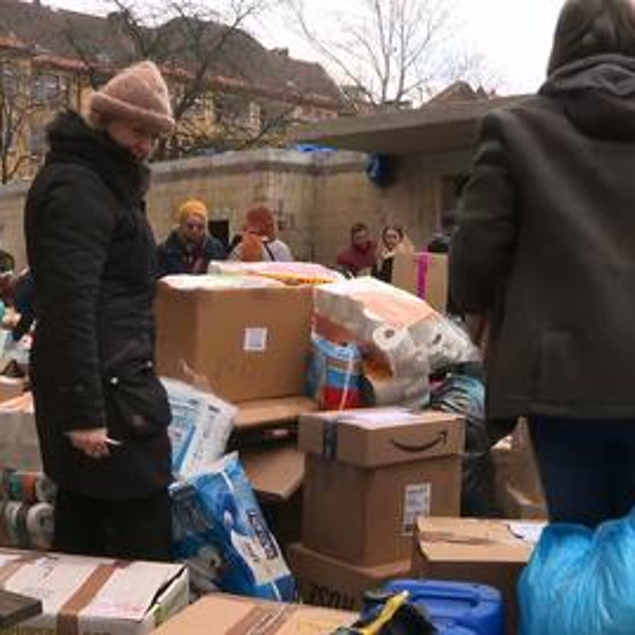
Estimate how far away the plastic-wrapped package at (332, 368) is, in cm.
445.7
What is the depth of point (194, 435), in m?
3.998
